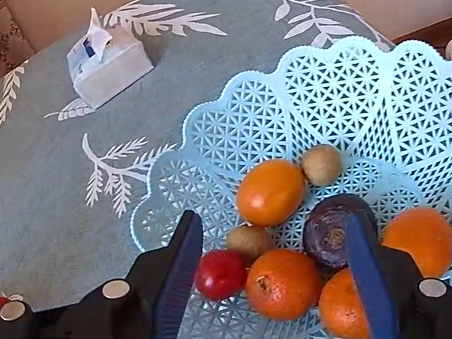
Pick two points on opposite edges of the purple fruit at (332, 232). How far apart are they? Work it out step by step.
Physical span ~ 3.9 cm
Edge pixels: (311, 257), (362, 199)
Span in pixels = sqrt((362 - 311)**2 + (257 - 199)**2) = 77 px
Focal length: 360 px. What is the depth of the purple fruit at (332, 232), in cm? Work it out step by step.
Distance from the camera = focal length * physical span / span in pixels = 360 * 3.9 / 77 = 18.2 cm
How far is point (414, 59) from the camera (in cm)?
20.5
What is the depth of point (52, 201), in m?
0.308
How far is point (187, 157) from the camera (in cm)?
23.1
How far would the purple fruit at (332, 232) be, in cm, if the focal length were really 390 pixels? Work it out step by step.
Distance from the camera = focal length * physical span / span in pixels = 390 * 3.9 / 77 = 19.8 cm
